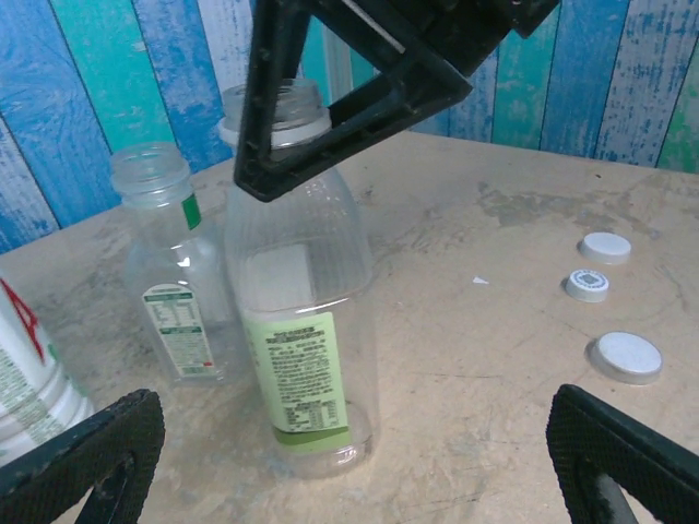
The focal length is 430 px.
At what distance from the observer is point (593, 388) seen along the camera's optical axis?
27.3 centimetres

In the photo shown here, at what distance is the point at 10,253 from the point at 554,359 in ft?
1.853

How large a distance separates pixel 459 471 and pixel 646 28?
0.595 m

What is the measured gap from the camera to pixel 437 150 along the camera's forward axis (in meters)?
0.654

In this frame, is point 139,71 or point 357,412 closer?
point 357,412

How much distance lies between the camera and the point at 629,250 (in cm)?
38.2

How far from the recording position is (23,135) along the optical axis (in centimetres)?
48.3

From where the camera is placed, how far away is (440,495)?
22.4 centimetres

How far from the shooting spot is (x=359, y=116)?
12.9 centimetres

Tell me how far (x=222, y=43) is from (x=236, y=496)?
63.7 cm

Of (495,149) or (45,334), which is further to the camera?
(495,149)

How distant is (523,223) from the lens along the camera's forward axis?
455 millimetres

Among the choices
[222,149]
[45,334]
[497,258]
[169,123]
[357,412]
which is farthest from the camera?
[222,149]

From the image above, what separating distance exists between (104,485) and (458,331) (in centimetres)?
27.8

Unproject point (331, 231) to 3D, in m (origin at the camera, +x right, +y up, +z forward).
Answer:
(-0.008, 0.012, 0.174)

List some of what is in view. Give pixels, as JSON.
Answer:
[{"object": "larger clear bottle", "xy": [300, 328]}]

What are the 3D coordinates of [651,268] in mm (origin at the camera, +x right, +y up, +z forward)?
(265, -5, 373)

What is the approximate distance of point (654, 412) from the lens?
254mm
